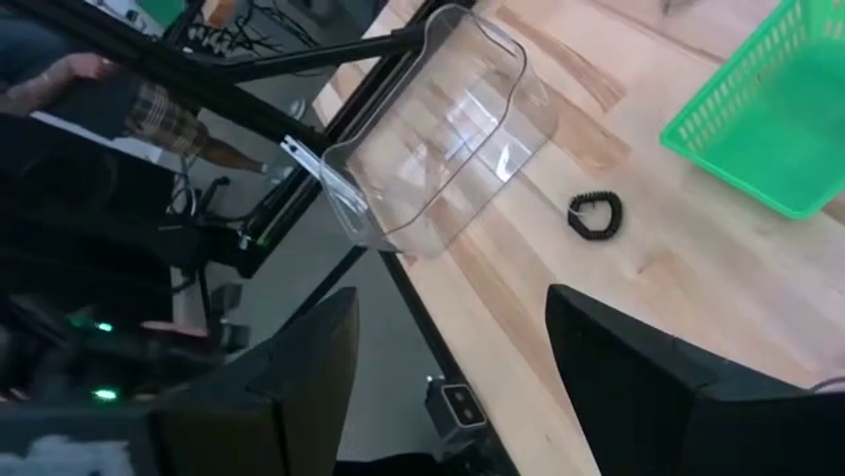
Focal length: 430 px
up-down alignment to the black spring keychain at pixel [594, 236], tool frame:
down by 8.4 centimeters
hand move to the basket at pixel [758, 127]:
right by 25.7 centimeters / up by 1.7 centimeters / forward by 25.0 centimeters
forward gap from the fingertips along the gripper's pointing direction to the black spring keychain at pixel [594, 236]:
27.6 centimeters
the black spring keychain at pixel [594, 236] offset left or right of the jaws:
right by 15.0 centimeters
